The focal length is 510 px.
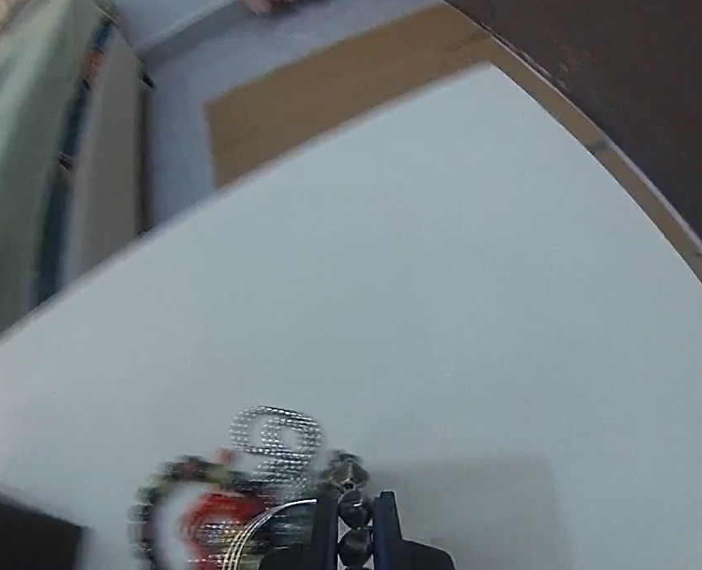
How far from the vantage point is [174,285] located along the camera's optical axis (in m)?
0.239

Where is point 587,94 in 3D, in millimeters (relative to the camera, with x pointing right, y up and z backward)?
(408, 351, -792)

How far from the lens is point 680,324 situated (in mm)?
145

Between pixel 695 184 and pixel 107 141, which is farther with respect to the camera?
pixel 107 141

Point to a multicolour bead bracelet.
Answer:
[160, 522]

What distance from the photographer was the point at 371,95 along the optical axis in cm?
104.5

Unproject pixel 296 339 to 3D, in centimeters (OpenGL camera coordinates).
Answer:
(-2.1, -2.1, -19.7)

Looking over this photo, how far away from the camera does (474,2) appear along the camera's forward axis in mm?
1041

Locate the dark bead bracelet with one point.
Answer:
(355, 542)

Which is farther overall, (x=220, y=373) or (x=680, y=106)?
(x=680, y=106)

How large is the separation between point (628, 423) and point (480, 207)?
10.2cm

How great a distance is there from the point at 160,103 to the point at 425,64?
79.6 centimetres

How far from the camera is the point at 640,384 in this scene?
0.141m

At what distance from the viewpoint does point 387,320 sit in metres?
0.187

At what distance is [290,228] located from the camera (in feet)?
0.758

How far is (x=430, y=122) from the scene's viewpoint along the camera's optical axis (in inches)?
9.39

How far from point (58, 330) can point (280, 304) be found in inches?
5.72

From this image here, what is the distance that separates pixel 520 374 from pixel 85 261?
653 mm

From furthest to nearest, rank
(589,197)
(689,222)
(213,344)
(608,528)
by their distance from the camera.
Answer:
(689,222), (213,344), (589,197), (608,528)

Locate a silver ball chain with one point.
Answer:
[278,443]
